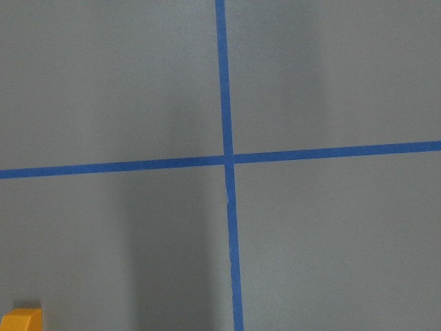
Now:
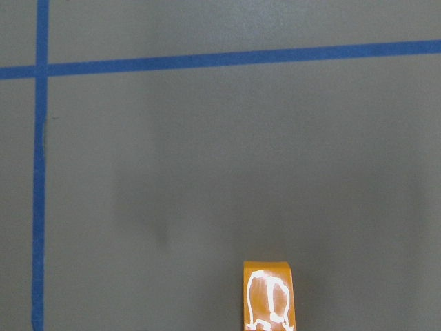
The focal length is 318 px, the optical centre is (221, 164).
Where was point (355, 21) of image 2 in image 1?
[83, 149]
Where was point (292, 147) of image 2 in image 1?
[45, 233]
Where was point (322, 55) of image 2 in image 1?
[63, 172]
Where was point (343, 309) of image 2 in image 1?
out of view
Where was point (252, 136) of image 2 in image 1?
[20, 226]
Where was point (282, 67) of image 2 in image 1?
[39, 180]
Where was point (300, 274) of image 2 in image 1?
[50, 315]
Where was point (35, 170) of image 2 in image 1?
out of view
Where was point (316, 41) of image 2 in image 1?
[59, 163]
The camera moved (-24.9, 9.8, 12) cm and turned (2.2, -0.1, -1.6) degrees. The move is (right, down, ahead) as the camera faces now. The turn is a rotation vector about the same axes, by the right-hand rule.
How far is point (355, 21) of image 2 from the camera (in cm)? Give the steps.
In image 1: (83, 149)
Lens distortion: small
Without the rotation = (83, 149) rotated by (-2.2, 0.1, 1.6) degrees = (84, 157)
Parallax in x = 84 - 355 = -271 px
Pixels from centre = 84 - 221 = -137 px
Depth = (focal length * move right - pixels from centre * move ahead) / parallax = (318 * (-24.9) - (-137) * 12) / (-271) = (-7918.2 - (-1644)) / (-271) = -6274.2 / (-271) = 23.2 cm
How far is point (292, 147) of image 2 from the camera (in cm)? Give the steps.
In image 1: (45, 233)
Lens distortion: small
Without the rotation = (45, 233) rotated by (-2.2, 0.1, 1.6) degrees = (42, 241)
Parallax in x = 42 - 292 = -250 px
Pixels from centre = 42 - 221 = -179 px
Depth = (focal length * move right - pixels from centre * move ahead) / parallax = (318 * (-24.9) - (-179) * 12) / (-250) = (-7918.2 - (-2148)) / (-250) = -5770.2 / (-250) = 23.1 cm
